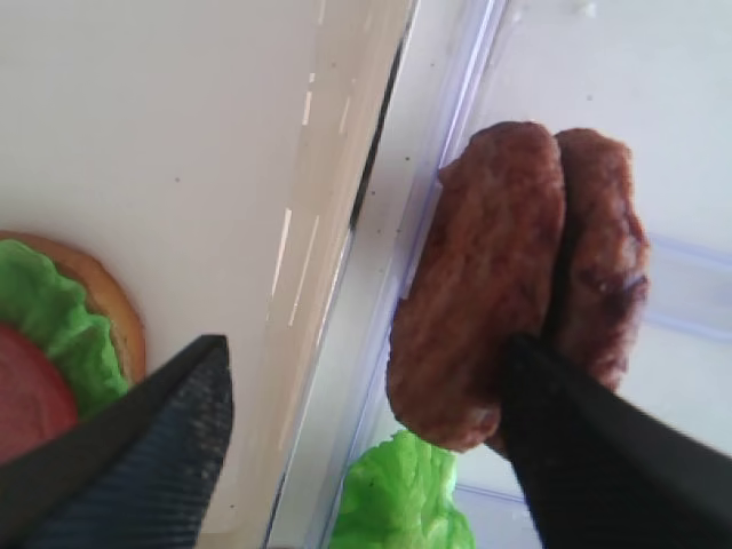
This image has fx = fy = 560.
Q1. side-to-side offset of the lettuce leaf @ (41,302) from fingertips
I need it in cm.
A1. Left: 11.0 centimetres.

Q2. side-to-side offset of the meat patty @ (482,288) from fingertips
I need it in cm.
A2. Right: 2.5 centimetres.

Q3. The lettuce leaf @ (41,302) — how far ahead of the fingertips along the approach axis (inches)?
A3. ~2.7 inches.

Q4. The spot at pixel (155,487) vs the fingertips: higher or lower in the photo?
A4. Lower.

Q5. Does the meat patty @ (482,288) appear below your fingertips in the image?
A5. No.

